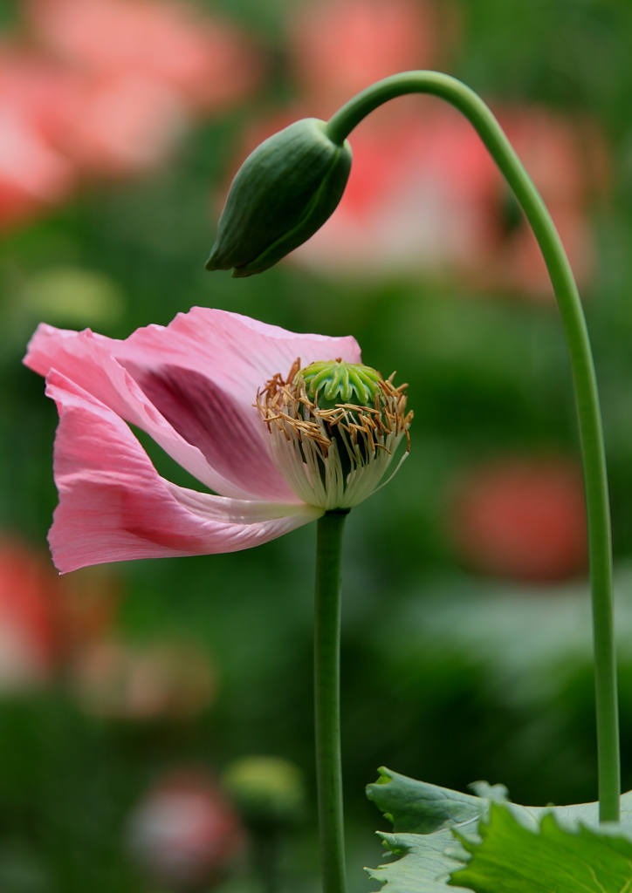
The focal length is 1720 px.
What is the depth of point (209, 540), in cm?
25.5
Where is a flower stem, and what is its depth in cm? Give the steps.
Location: (580, 382)
Endpoints: (456, 82), (617, 816)
Size in the image = sqrt((617 - 456)^2 + (816 - 82)^2) = 751 px
Actual size ≈ 10.4 cm
Distance from the camera = focal length * actual size / size in the image = 1720 * 10.4 / 751 = 23.8 cm
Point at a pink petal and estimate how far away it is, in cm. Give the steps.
Location: (175, 371)
Endpoints: (30, 347), (358, 361)
Size in the image = sqrt((358 - 30)^2 + (361 - 347)^2) = 328 px
Actual size ≈ 5.3 cm
Distance from the camera = focal length * actual size / size in the image = 1720 * 5.3 / 328 = 27.8 cm
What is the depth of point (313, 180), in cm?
24.7
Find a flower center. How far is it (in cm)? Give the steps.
Location: (334, 430)
Endpoints: (297, 360), (368, 495)
Size in the image = sqrt((368 - 297)^2 + (495 - 360)^2) = 153 px
Actual size ≈ 2.4 cm
Distance from the camera = focal length * actual size / size in the image = 1720 * 2.4 / 153 = 27.0 cm
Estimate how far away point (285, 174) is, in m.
0.247
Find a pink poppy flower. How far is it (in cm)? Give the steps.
Location: (199, 436)
Endpoints: (54, 446), (406, 428)
Size in the image = sqrt((406 - 54)^2 + (446 - 428)^2) = 352 px
Actual size ≈ 5.5 cm
Distance from the camera = focal length * actual size / size in the image = 1720 * 5.5 / 352 = 26.9 cm
